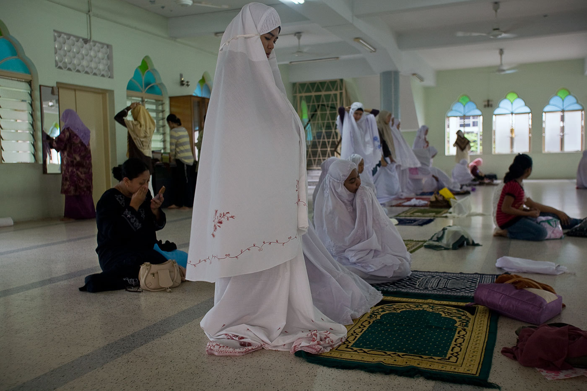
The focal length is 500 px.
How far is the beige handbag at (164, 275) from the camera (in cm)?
323.8
